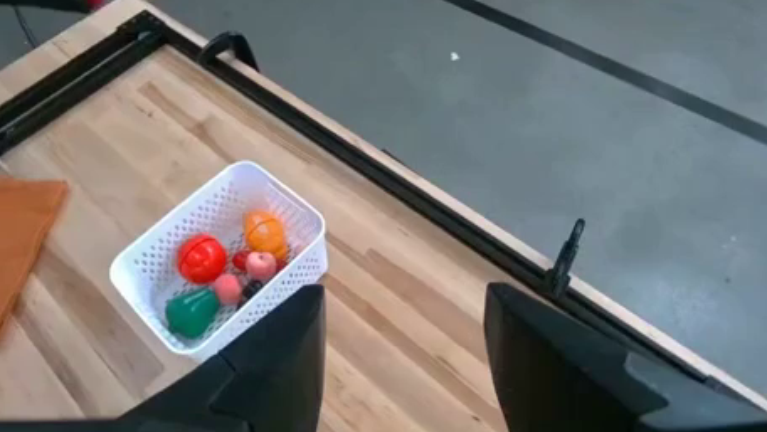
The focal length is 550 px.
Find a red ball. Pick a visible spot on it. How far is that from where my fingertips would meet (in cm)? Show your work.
Where the fingertips would meet: at (414, 306), depth ≈ 10.9 cm
Red ball: at (202, 254), depth ≈ 59.7 cm
Ahead = object depth - fingertip depth = 59.7 - 10.9 = 48.8 cm
Right of the fingertips ≈ -18.4 cm
Down from the fingertips ≈ 2.6 cm
Distance = √(ahead² + right² + down²) = √(48.8² + (-18.4)² + 2.6²) = 52.2 cm
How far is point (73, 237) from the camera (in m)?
0.69
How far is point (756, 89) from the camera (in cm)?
187.1
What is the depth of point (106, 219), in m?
0.70
